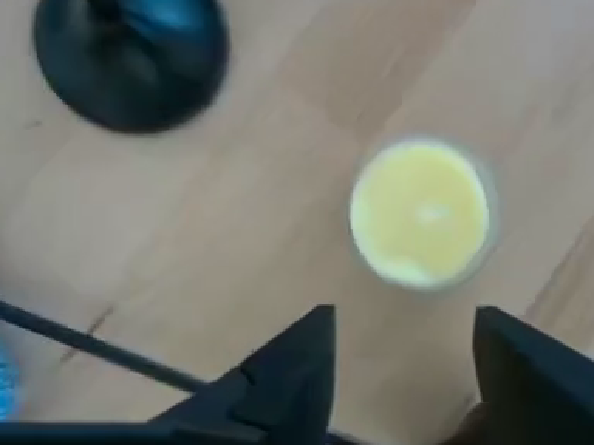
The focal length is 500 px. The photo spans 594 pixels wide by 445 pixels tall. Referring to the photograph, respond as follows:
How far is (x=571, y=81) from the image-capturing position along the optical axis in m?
0.199

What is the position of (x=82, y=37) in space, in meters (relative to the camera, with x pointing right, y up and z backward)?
(-0.073, 0.063, -0.184)

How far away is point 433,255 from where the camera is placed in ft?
0.534

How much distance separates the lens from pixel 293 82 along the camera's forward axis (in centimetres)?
19.9

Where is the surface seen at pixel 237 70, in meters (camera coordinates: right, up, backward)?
(-0.022, 0.059, -0.199)

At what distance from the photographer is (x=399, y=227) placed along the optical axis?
162mm

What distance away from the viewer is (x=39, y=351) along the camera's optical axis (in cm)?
19.7

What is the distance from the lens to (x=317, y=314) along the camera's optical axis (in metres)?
0.098

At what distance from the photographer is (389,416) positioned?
19.7 cm

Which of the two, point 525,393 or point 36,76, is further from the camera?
point 36,76

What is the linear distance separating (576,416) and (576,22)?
0.641ft

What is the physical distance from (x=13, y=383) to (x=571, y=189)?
227mm

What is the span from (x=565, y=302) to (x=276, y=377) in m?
0.174

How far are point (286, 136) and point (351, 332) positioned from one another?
0.082 metres

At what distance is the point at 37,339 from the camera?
19.7 cm

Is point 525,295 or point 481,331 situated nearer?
point 481,331

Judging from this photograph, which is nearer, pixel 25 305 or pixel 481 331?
pixel 481 331

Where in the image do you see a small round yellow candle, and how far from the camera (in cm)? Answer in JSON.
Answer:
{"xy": [421, 214], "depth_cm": 16.2}
